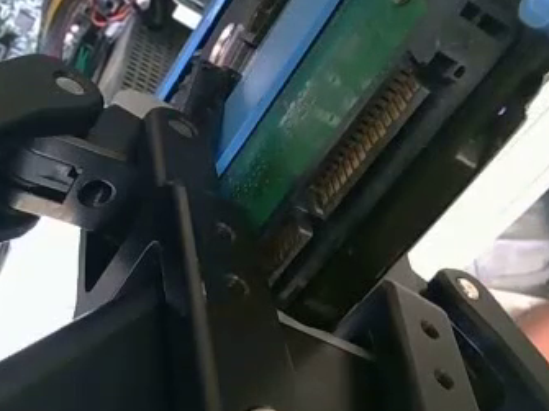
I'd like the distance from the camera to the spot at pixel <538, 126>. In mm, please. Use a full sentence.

Looking through the camera, the spot at pixel <538, 126> is about 510 mm away.

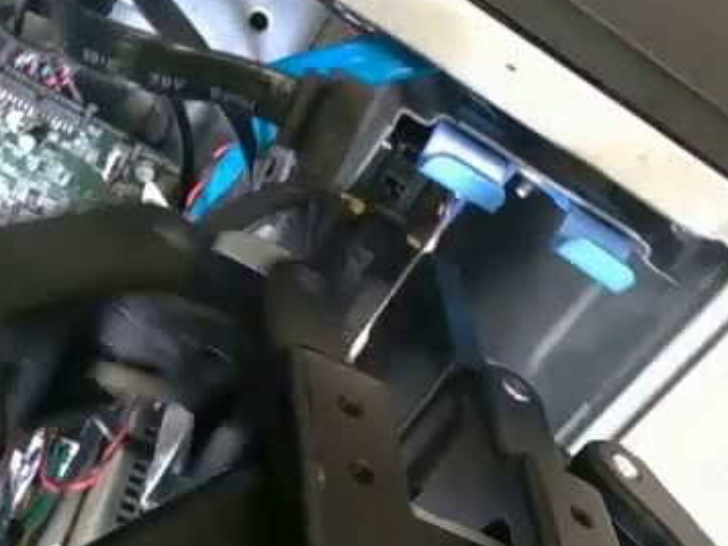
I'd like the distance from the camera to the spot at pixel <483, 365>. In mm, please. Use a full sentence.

Looking through the camera, the spot at pixel <483, 365> is about 129 mm away.

